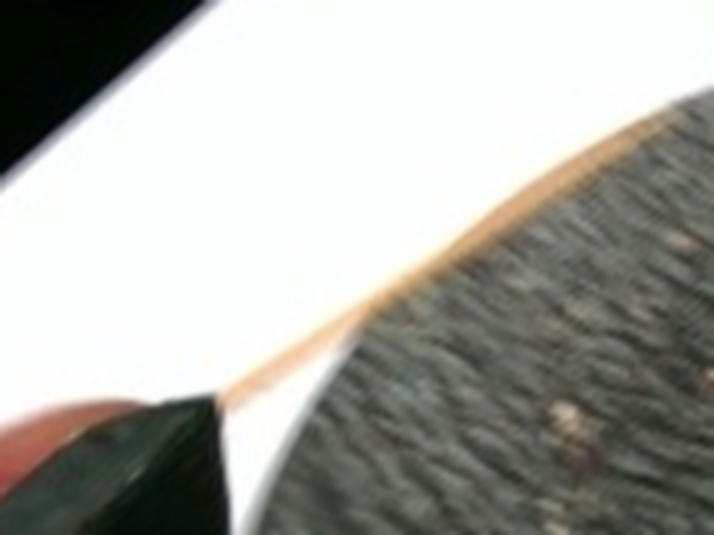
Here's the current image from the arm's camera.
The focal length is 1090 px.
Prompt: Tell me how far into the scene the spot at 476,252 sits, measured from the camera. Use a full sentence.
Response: The spot at 476,252 lies at roughly 25cm from the camera.

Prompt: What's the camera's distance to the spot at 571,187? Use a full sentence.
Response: The range from the camera to the spot at 571,187 is 25cm.

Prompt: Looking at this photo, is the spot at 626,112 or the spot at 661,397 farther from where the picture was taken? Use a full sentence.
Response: For the spot at 626,112 versus the spot at 661,397, the deeper object is the spot at 626,112.

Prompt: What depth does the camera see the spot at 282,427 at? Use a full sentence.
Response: The spot at 282,427 sits 29cm from the camera.

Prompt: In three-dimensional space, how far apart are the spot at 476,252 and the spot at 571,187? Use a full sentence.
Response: The distance from the spot at 476,252 to the spot at 571,187 is 3cm.

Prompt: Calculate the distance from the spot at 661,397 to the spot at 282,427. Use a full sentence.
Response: The direct distance between the spot at 661,397 and the spot at 282,427 works out to 11cm.

